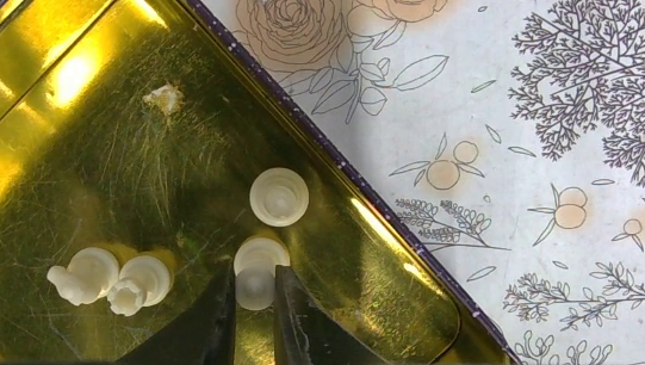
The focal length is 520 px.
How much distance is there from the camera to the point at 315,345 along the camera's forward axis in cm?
8.6

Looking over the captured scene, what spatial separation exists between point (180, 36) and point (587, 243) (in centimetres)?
16.1

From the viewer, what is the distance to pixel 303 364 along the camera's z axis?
7.7 centimetres

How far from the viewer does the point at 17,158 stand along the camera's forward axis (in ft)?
0.56

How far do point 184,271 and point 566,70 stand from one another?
15.1 centimetres

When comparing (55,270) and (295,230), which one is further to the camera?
(295,230)

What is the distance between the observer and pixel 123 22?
0.17 meters

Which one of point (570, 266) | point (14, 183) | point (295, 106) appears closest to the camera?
point (295, 106)

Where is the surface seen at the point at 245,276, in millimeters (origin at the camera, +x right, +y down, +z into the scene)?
(-24, 28, 153)

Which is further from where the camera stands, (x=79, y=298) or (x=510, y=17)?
(x=510, y=17)

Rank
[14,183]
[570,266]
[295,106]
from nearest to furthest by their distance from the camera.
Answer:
[295,106] → [14,183] → [570,266]

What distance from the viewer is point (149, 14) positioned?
17.3 cm

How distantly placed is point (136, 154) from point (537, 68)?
0.14 metres

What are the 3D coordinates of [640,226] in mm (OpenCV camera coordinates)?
(112, 16, 196)

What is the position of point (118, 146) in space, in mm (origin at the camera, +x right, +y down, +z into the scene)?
(-72, -13, 175)

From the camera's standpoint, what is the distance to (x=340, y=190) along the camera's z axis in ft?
0.59

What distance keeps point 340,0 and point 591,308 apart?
0.468 feet

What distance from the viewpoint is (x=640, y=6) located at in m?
0.19

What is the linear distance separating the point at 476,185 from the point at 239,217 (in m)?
0.09

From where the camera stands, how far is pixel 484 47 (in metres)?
0.19

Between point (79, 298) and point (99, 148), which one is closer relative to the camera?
point (79, 298)

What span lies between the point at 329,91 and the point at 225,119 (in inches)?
1.49

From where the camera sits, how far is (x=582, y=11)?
191 mm
